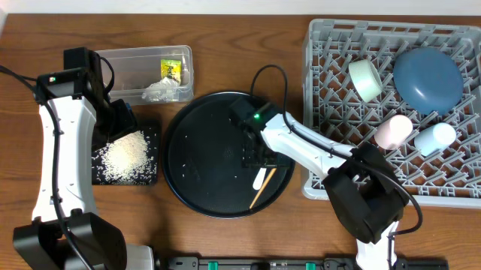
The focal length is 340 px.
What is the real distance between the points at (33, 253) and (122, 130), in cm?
31.3
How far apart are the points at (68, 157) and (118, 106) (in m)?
0.258
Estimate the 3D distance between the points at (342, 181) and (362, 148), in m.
0.061
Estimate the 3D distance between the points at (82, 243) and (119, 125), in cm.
31.4
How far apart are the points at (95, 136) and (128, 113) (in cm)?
7.6
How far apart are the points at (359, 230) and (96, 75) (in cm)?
50.1
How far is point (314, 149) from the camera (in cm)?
53.5
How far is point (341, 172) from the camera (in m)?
0.481
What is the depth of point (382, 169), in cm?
48.9
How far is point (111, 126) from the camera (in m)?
0.649
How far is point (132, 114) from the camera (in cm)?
70.5
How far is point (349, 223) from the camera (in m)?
0.512
